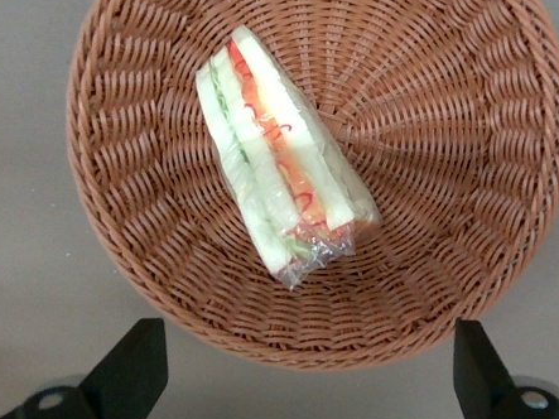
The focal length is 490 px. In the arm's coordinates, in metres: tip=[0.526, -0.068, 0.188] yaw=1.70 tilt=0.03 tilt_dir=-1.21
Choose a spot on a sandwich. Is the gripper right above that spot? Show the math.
Sandwich: pixel (282, 165)
Where the gripper would land: (326, 265)
Gap right in the picture ≈ -0.022 m
Gap up in the picture ≈ 0.042 m
Picture right, in the arm's axes = (cos(yaw), sin(yaw)) = (cos(1.70), sin(1.70)) = (-0.129, 0.992)
Picture up, in the arm's axes = (-sin(yaw), cos(yaw)) = (-0.992, -0.129)
Move = gap right · picture right + gap up · picture up = -0.022 · (-0.129, 0.992) + 0.042 · (-0.992, -0.129) = (-0.039, -0.027) m
Goal = tip + move = (0.526, -0.068) + (-0.039, -0.027) = (0.487, -0.095) m
Distance to move = √((-0.039)² + (-0.027)²) = 0.047 m
Lined up (within 0.02 m)? 0.047 ≥ 0.02, so no
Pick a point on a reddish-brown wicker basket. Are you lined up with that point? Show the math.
Reddish-brown wicker basket: pixel (475, 112)
Where the gripper would land: (326, 265)
Gap right in the picture ≈ 0.091 m
Gap up in the picture ≈ 0.061 m
Picture right, in the arm's axes = (cos(yaw), sin(yaw)) = (cos(1.70), sin(1.70)) = (-0.129, 0.992)
Picture up, in the arm's axes = (-sin(yaw), cos(yaw)) = (-0.992, -0.129)
Move = gap right · picture right + gap up · picture up = 0.091 · (-0.129, 0.992) + 0.061 · (-0.992, -0.129) = (-0.072, 0.082) m
Goal = tip + move = (0.526, -0.068) + (-0.072, 0.082) = (0.454, 0.014) m
Distance to move = √((-0.072)² + 0.082²) = 0.109 m
Lined up (within 0.02 m)? 0.109 ≥ 0.02, so no
